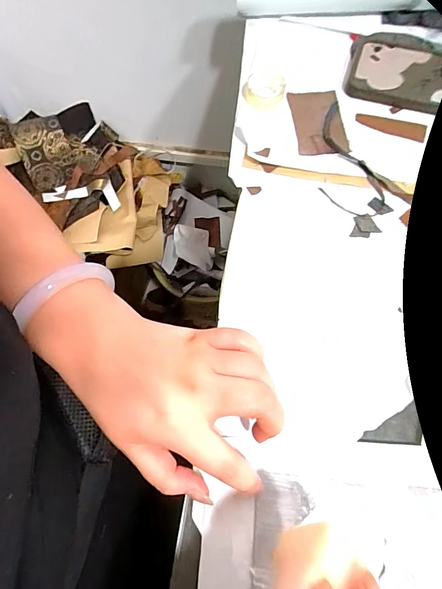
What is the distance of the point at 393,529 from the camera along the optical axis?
0.256 metres

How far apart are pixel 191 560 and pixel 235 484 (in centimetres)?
7.8

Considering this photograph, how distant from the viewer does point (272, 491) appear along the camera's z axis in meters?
0.265

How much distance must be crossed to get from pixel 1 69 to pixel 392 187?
73.2 cm

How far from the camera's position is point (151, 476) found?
24.5 centimetres

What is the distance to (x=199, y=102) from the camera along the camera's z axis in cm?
69.2

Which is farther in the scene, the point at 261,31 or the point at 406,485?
the point at 261,31

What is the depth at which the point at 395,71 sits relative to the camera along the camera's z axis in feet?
1.287

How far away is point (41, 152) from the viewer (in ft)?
2.330

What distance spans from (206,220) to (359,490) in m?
0.632

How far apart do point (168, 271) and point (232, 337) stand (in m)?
0.558

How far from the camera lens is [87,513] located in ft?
1.029

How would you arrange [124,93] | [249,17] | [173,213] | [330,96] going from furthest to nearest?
[173,213], [124,93], [249,17], [330,96]

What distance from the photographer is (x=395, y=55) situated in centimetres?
39.9

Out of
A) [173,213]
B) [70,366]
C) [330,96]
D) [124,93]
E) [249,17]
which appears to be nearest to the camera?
[70,366]

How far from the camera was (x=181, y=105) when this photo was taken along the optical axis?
0.705 metres

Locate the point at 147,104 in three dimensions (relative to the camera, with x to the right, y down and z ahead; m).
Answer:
(-0.143, -0.365, 0.717)

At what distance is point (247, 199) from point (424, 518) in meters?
0.292

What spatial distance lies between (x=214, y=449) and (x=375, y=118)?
0.363 metres

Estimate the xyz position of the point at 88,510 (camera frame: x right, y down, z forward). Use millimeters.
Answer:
(-113, 183, 315)

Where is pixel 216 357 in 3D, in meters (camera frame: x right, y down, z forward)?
(-0.003, 0.042, 0.244)

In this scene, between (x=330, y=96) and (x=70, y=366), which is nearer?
(x=70, y=366)

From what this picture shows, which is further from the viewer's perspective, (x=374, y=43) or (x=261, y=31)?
(x=261, y=31)
